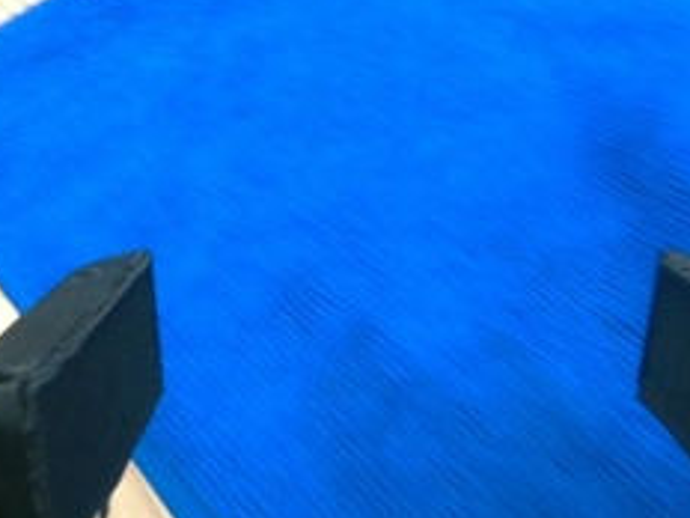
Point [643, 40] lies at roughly 0.174 metres from the camera.
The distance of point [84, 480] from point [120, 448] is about 0.010 metres.
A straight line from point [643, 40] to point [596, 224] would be 0.063 metres long.
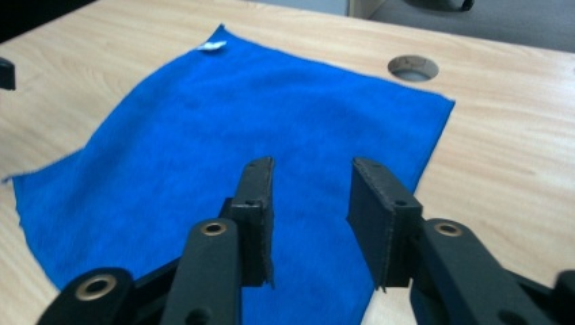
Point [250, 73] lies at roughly 0.321 metres from the camera.
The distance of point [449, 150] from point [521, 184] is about 0.050 metres.
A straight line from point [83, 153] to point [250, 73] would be 0.177 metres long.
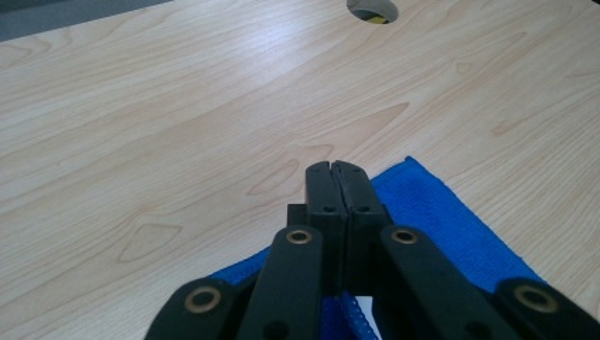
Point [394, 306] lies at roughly 0.066 metres from the camera.
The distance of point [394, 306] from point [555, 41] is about 0.350 metres.
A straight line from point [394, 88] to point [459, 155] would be 0.067 metres long.
